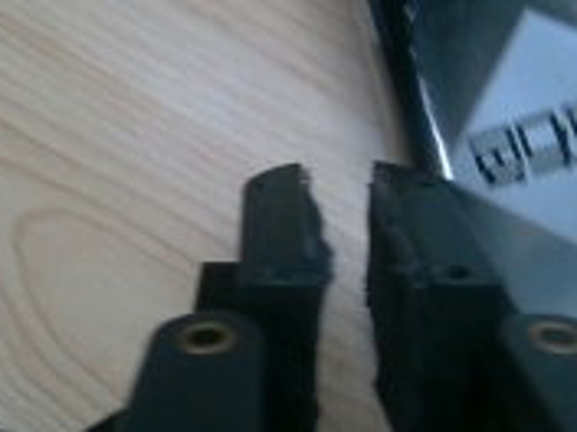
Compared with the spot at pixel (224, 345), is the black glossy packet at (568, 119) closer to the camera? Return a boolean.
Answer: False
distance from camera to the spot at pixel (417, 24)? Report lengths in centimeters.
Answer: 11.3 cm.
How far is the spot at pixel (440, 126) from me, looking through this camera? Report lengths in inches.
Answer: 3.9 in.
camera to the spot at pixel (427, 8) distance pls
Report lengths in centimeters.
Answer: 11.2 cm.
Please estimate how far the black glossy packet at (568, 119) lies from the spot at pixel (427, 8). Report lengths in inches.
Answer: 1.1 in.
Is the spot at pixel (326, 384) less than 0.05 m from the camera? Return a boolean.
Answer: False
